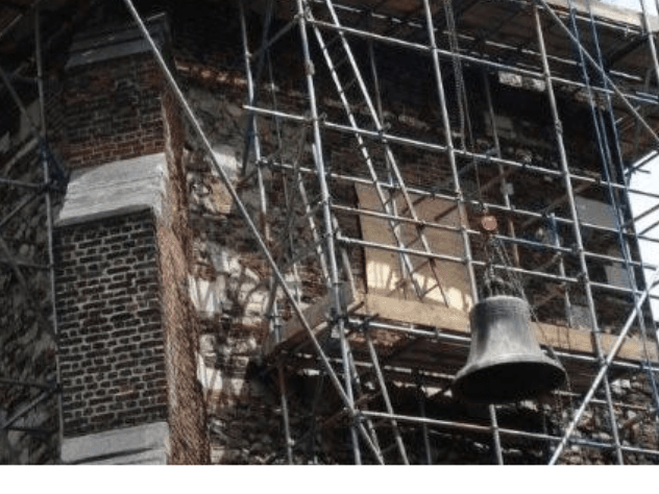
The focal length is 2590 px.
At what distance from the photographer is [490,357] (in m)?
18.3

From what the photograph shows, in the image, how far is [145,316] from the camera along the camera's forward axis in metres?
20.4

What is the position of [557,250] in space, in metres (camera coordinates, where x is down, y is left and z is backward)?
(0.03, -2.03, -22.96)

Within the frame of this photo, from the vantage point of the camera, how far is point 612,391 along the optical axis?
23086mm

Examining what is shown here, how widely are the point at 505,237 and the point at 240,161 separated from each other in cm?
243

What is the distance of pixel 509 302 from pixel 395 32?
5.48 metres

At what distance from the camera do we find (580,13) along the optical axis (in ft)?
78.0

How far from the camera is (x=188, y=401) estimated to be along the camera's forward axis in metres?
20.4

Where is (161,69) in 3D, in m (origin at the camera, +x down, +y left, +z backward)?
(-1.49, 1.41, -21.71)

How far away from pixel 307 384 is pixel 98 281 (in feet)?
6.28

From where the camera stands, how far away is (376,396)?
69.5 ft

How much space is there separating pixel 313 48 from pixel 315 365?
349 centimetres

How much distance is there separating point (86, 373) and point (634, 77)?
7052 millimetres

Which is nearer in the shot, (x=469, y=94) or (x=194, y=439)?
(x=194, y=439)

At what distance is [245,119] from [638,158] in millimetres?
4946

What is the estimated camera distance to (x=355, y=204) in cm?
2265

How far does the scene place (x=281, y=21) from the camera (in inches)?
906

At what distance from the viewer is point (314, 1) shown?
2267 centimetres

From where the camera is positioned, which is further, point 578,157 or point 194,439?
point 578,157

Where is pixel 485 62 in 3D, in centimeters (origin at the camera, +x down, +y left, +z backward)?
(-164, -138, -2292)
